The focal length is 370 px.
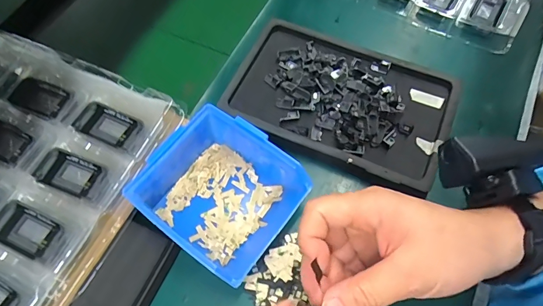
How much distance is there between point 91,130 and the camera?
0.382 metres

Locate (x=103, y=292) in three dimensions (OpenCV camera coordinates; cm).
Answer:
(-14.7, 12.3, 32.8)

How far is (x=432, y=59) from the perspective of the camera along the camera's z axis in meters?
0.475

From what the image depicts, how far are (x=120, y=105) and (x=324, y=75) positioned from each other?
22.7 cm

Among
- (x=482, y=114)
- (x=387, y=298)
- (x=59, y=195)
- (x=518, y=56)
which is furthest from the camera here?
(x=518, y=56)

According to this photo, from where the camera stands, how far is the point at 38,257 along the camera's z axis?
323 mm

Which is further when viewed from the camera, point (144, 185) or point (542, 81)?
point (542, 81)

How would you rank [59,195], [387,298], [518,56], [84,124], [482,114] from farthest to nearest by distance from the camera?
[518,56]
[482,114]
[84,124]
[59,195]
[387,298]

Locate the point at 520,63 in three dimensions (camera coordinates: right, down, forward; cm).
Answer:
(31.8, -11.4, 47.8)

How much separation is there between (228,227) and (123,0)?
0.615 metres

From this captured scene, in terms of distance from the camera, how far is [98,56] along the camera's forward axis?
2.746ft

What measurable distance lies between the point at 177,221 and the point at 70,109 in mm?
164

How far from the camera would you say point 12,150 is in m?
0.382

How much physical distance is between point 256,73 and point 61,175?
240 mm

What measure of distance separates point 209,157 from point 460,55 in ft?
1.120

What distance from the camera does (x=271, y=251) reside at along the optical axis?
37.3 cm

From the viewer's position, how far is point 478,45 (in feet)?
1.592

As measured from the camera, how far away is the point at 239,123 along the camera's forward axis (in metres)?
0.365

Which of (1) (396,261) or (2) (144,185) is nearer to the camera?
(1) (396,261)

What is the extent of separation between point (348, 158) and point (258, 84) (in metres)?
0.145

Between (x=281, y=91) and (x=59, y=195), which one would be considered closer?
(x=59, y=195)

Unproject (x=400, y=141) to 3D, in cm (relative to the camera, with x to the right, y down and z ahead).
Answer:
(14.2, -1.3, 41.4)

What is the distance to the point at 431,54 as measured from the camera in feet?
1.593
